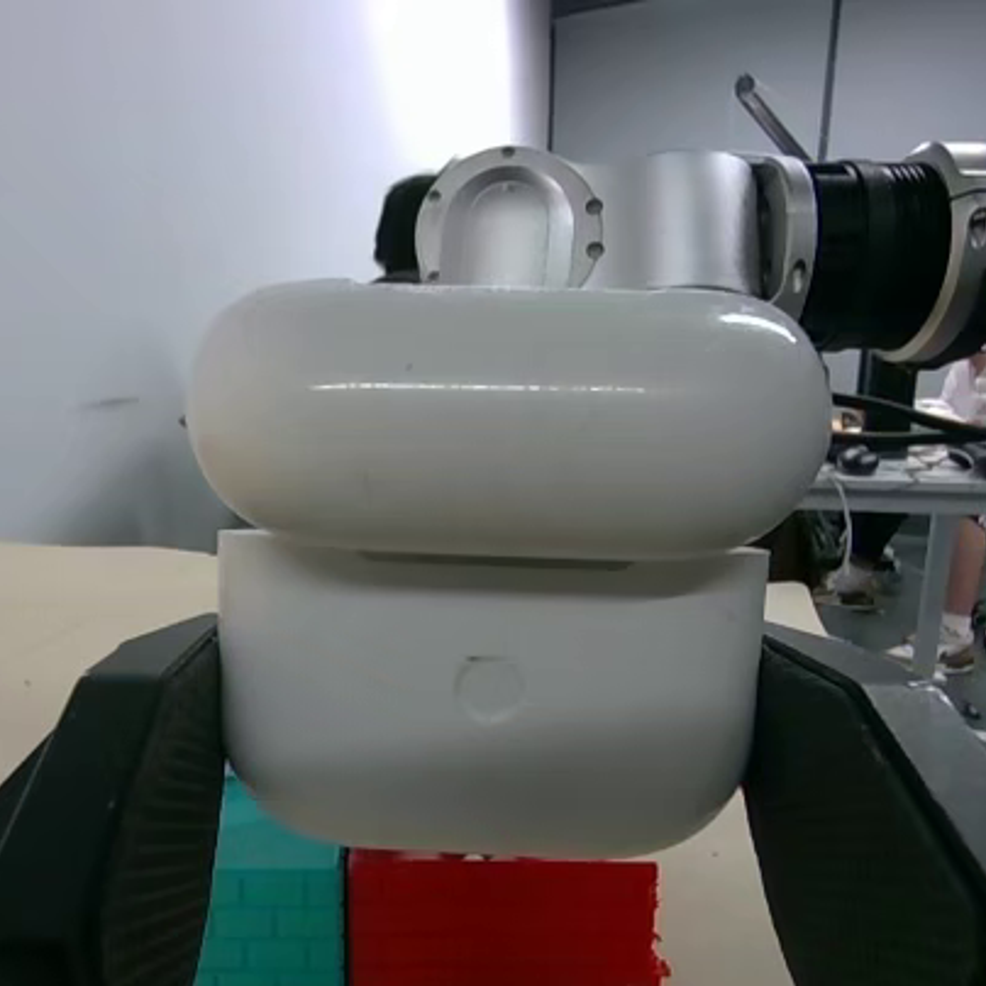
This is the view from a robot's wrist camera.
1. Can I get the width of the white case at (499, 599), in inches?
1 in
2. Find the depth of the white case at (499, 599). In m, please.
0.08 m
